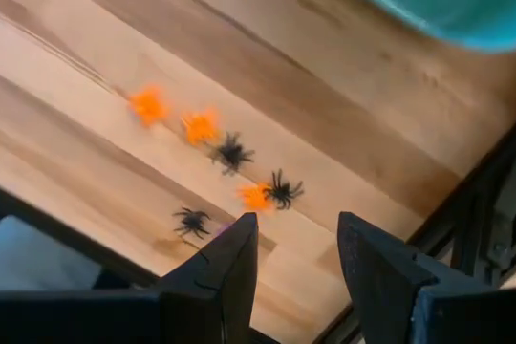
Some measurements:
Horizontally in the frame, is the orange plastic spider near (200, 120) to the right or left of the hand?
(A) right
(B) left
B
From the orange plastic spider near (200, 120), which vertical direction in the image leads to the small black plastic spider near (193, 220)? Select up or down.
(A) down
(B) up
A
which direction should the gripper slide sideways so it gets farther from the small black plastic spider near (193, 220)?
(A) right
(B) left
A
